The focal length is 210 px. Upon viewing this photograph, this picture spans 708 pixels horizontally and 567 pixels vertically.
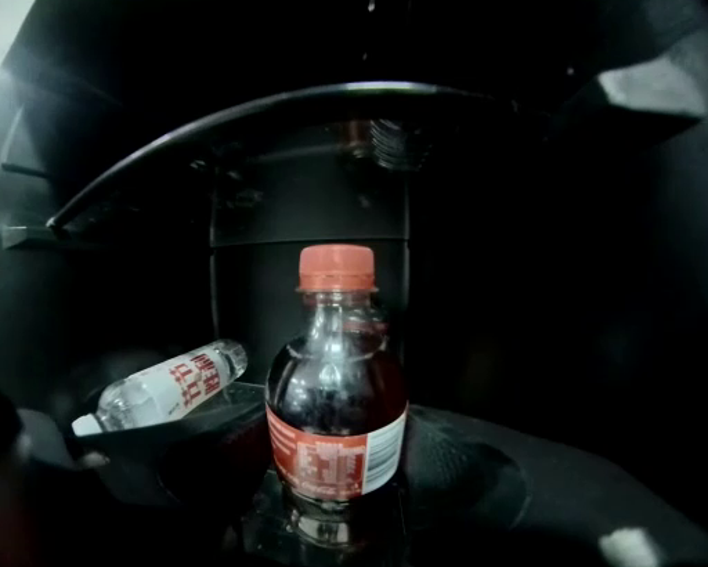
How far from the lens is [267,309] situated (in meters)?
0.286

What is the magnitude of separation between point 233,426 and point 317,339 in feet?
0.139

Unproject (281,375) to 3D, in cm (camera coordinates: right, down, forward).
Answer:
(-2.6, 3.3, 6.9)

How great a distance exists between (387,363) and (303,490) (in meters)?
0.063

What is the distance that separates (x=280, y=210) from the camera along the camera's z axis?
272 millimetres

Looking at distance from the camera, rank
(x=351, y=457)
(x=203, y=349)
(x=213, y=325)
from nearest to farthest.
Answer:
(x=351, y=457)
(x=203, y=349)
(x=213, y=325)

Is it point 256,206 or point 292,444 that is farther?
point 256,206

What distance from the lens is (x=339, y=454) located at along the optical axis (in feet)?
0.186

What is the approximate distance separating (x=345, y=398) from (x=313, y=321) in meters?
0.028

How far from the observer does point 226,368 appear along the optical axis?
0.807 feet

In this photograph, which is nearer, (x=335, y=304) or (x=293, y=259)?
(x=335, y=304)

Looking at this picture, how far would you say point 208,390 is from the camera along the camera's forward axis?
204mm

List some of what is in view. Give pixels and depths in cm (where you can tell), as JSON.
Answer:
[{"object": "soda bottle", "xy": [335, 412], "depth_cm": 5.8}, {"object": "clear water bottle", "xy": [169, 383]}]

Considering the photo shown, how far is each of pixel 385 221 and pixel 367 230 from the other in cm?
2.5

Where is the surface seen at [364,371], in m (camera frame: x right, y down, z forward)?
(0.004, 0.029, 0.065)

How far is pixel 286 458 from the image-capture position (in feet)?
0.200

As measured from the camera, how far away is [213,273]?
287 mm

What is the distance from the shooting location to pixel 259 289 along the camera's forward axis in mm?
286
